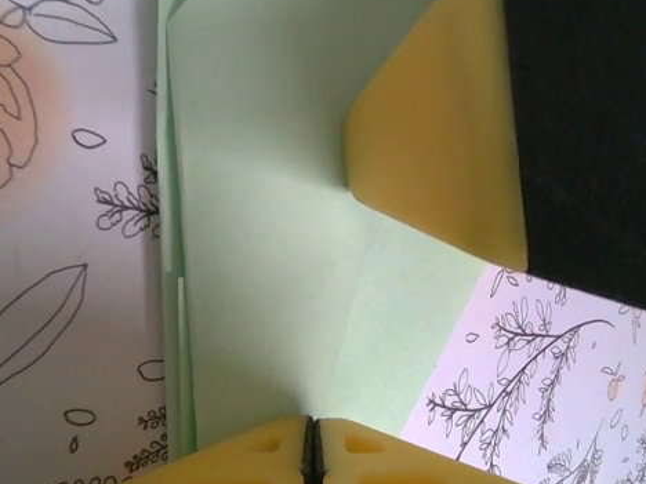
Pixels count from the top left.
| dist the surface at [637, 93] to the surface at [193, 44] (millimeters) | 63 |
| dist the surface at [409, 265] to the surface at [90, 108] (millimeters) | 73 |
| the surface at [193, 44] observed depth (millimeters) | 86 |
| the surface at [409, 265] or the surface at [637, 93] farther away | surface at [409, 265] |
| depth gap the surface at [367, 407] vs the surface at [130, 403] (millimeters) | 33 |
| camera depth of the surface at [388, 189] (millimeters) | 84 |
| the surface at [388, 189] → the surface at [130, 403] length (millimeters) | 52 |
